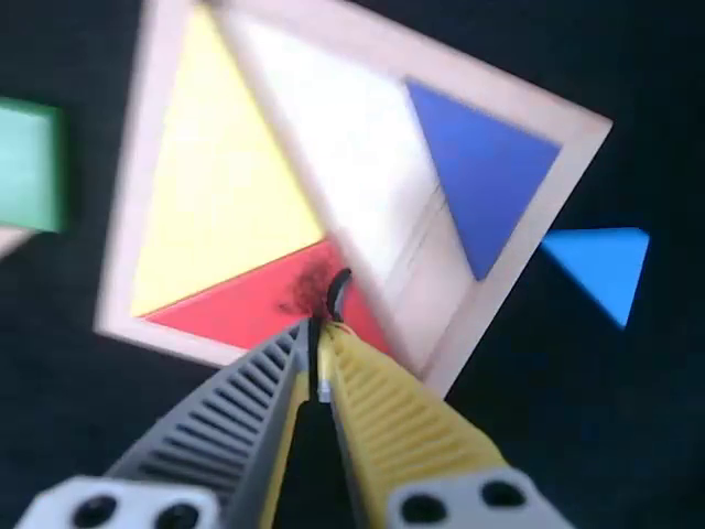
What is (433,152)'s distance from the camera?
14.8cm

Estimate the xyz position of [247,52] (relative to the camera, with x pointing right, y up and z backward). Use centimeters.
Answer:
(-2.5, 5.5, -13.5)

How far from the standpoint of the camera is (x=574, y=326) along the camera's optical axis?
180 millimetres

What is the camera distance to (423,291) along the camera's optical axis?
17.1cm

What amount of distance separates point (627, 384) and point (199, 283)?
0.163 m

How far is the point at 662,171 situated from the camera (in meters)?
0.154

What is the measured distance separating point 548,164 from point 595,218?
2.8 centimetres

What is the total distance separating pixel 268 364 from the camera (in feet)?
0.356

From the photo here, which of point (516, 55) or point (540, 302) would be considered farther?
point (540, 302)

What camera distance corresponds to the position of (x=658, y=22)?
0.135 m

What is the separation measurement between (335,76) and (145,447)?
102 mm

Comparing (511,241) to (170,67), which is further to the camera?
(511,241)

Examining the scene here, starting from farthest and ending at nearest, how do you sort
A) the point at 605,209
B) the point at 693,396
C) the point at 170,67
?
the point at 693,396 → the point at 605,209 → the point at 170,67

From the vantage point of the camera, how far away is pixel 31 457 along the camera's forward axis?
210 millimetres

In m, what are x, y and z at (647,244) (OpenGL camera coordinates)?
(0.100, 0.005, -0.164)

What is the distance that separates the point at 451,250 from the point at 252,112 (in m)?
0.075

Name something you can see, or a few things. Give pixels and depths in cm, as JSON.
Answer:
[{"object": "red triangle", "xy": [266, 303], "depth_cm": 17.2}, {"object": "light blue triangle", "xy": [600, 266], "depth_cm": 16.5}, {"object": "dark blue triangle", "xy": [479, 165], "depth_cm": 15.0}, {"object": "square wooden tray", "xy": [578, 137], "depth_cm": 14.7}, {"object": "yellow triangle", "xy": [221, 198], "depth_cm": 15.5}]

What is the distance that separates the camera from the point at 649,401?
0.641ft
